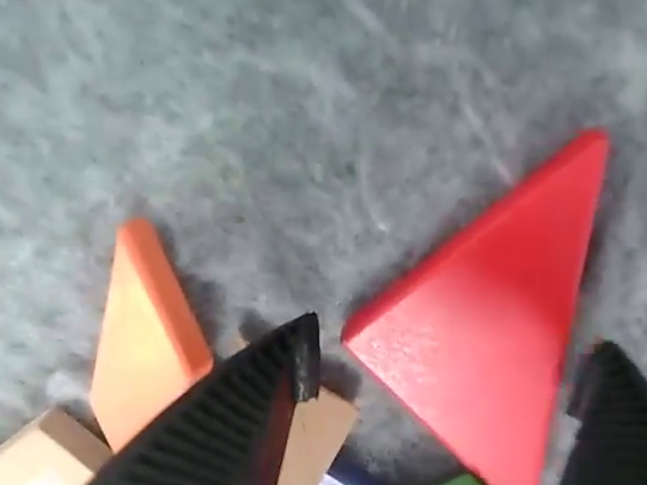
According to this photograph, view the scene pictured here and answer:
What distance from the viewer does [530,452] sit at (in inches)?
4.97

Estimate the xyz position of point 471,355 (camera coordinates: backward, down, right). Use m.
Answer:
(-0.118, 0.025, 0.032)

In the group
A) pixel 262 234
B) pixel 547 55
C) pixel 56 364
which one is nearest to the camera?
pixel 547 55

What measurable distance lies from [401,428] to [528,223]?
6.3cm

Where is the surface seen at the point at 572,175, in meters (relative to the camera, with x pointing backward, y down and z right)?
(-0.101, -0.013, 0.047)

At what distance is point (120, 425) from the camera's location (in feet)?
0.438

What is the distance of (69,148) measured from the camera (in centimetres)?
11.8

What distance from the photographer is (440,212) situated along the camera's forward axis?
0.112 m

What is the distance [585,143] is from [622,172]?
1.1cm

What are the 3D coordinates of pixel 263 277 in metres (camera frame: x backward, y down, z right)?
(-0.125, 0.008, -0.014)

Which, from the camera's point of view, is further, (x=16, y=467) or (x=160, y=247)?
(x=16, y=467)

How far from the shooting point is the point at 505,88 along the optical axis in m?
0.101

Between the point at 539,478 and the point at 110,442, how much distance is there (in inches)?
4.13

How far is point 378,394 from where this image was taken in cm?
13.4

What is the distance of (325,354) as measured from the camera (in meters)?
0.131

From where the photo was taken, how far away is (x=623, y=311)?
11.6 cm

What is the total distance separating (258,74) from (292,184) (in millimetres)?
23

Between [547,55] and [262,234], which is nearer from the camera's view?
[547,55]

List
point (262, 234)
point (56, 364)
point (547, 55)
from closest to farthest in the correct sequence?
point (547, 55)
point (262, 234)
point (56, 364)

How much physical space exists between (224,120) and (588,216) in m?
0.074

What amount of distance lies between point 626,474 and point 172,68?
0.106 meters

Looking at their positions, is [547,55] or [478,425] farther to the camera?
[478,425]

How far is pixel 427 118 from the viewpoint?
0.345 feet
